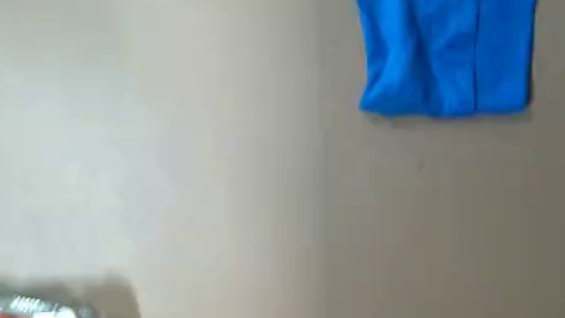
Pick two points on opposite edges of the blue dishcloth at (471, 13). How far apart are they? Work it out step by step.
True span ≈ 16.4 cm
Endpoints: (360, 19), (534, 11)
Span in the image = √((534 - 360)² + (19 - 11)²) = 174 px
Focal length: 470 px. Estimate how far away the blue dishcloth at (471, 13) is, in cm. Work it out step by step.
Distance from the camera = focal length · true span / span in the image = 470 · 16.4 / 174 = 44.3 cm
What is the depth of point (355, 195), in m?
0.511
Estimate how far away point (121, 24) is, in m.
0.471
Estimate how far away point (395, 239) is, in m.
0.524
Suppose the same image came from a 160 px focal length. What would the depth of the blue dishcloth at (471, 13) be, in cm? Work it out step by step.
Distance from the camera = focal length · true span / span in the image = 160 · 16.4 / 174 = 15.1 cm
